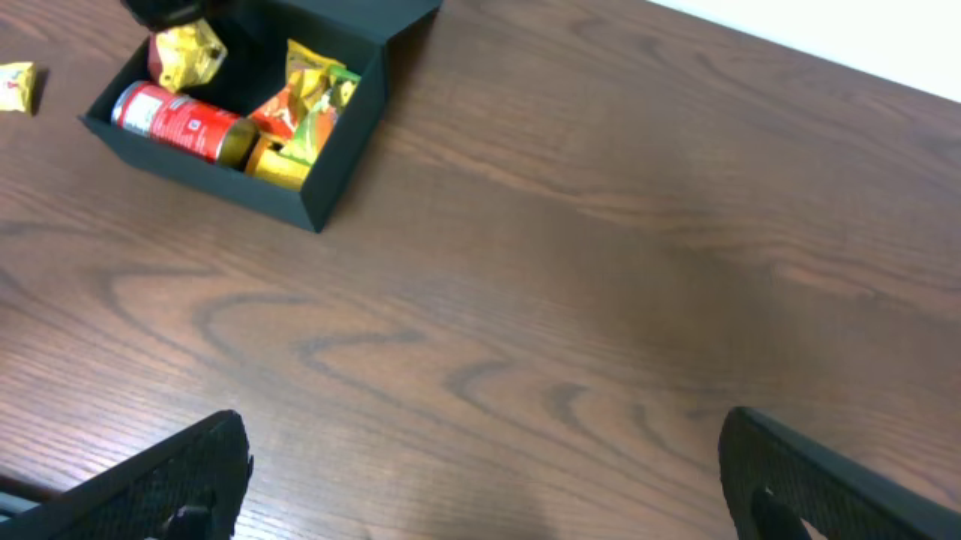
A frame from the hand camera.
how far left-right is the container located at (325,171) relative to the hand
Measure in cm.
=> 13.7 cm to the left.
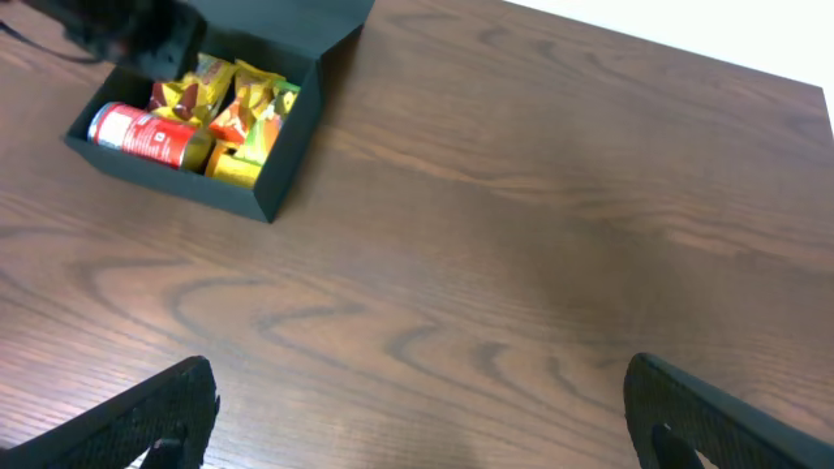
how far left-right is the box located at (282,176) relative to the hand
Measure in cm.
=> 14.8 cm to the left.
